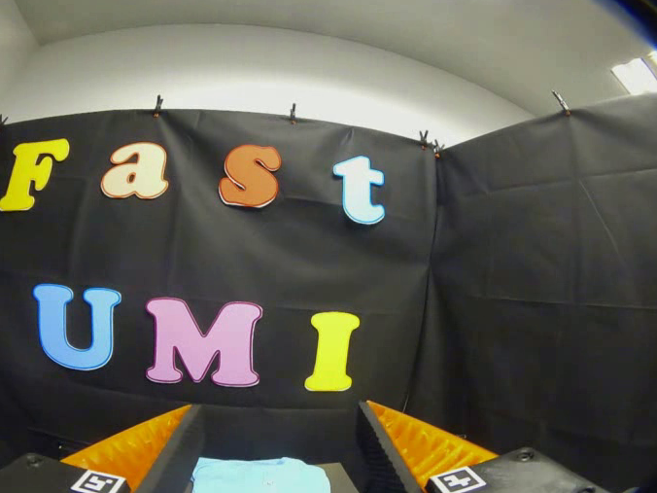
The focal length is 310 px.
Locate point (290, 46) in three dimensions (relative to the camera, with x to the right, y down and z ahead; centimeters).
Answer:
(-18.2, -148.4, 159.6)

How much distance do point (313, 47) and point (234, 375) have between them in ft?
7.005

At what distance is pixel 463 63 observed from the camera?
1.925 meters

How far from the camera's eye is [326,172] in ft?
3.504

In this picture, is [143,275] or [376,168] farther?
[376,168]

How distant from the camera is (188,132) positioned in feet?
3.107

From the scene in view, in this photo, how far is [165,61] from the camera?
4.282 ft

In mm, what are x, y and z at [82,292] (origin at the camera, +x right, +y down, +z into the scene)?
(-753, 152, 735)

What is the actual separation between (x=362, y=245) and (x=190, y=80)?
1.338 meters

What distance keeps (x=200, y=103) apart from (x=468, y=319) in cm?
156.9

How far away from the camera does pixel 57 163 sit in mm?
768

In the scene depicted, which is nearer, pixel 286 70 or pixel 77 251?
pixel 77 251

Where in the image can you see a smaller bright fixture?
[643,72]

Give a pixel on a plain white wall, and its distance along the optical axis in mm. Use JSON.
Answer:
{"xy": [257, 67], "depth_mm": 1470}

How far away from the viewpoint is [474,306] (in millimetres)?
926

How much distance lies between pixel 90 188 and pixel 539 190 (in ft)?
4.716

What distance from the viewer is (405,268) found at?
43.16 inches

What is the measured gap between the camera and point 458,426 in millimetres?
791
